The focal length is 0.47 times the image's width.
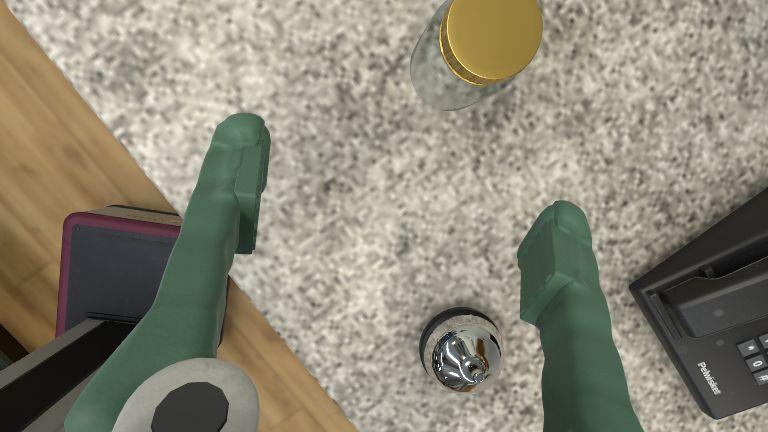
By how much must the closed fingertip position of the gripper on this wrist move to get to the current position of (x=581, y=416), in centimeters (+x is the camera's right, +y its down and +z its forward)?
(3.1, 4.8, -6.2)

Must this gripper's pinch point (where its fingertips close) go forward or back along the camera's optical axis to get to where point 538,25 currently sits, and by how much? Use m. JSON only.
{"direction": "forward", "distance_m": 0.107}

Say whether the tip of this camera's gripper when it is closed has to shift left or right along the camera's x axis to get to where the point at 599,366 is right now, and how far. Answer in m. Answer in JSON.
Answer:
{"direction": "right", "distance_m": 0.040}

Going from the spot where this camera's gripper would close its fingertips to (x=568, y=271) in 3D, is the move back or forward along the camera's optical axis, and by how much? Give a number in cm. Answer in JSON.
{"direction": "back", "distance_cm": 3.1}

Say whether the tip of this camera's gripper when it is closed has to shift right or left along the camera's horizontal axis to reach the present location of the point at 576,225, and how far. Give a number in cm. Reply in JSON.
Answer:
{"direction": "right", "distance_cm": 5.6}

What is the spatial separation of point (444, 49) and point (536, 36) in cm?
5.9

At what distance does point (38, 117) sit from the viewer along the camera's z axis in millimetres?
1131

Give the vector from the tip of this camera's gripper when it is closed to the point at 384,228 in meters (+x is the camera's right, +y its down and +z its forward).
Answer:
(-0.007, 0.021, 0.230)

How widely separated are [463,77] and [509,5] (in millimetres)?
50

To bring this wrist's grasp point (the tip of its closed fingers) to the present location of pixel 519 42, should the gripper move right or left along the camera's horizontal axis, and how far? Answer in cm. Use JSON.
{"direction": "right", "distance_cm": 8.1}

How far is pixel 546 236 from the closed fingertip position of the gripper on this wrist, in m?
0.05

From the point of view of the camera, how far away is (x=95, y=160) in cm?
116.3

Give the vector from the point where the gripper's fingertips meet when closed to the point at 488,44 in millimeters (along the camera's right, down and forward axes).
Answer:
(60, -102, 106)

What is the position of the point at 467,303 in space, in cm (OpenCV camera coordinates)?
(8.6, 9.0, 38.4)

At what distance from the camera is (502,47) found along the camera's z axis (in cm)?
24.2

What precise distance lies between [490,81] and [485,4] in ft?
0.15

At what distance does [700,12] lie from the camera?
1.199 feet

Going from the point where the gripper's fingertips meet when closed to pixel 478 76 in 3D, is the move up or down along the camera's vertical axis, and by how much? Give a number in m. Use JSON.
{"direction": "up", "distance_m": 0.082}

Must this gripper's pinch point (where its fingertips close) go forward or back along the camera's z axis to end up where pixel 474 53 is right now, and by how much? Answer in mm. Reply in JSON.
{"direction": "forward", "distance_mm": 106}

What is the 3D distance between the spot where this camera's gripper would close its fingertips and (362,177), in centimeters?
22.4
